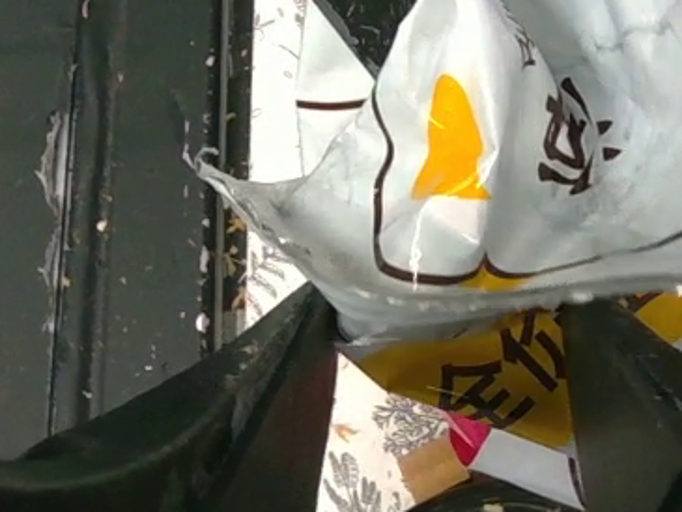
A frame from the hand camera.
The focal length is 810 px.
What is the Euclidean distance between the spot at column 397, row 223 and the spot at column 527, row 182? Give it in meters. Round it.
approx. 0.02 m

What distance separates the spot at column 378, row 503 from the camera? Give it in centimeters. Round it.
approx. 32 cm

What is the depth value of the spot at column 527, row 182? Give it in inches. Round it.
approx. 5 in

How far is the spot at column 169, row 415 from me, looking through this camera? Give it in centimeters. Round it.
approx. 9 cm

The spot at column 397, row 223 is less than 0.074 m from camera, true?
no

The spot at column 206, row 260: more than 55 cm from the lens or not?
no

